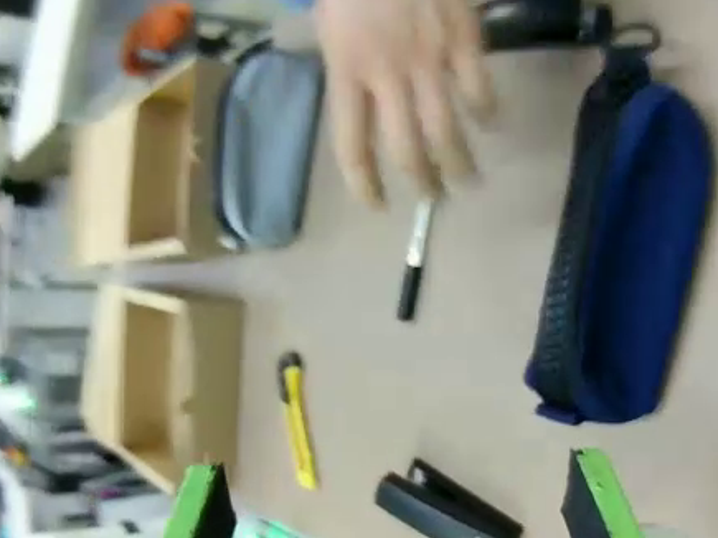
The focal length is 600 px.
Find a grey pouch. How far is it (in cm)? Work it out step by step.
Position in the image: (274, 88)
Opposite edges: (246, 249), (279, 50)
Size in pixels = sqrt((279 - 246)**2 + (249 - 50)**2) = 202 px
Real size ~ 21.5 cm
Depth = focal length * real size / size in pixels = 600 * 21.5 / 202 = 63.9 cm
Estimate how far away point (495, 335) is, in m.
0.461
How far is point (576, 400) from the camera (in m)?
0.342
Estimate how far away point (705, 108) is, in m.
0.335
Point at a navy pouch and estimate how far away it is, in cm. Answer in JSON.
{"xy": [642, 170], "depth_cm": 31.7}
